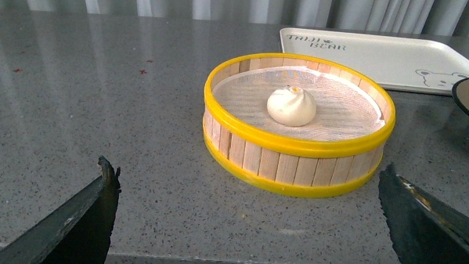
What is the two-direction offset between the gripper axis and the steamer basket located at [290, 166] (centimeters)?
5.9 cm right; 11.7 cm down
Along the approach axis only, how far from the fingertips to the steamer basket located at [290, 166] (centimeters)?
roughly 15.2 cm
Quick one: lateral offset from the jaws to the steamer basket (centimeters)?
5.9 cm right
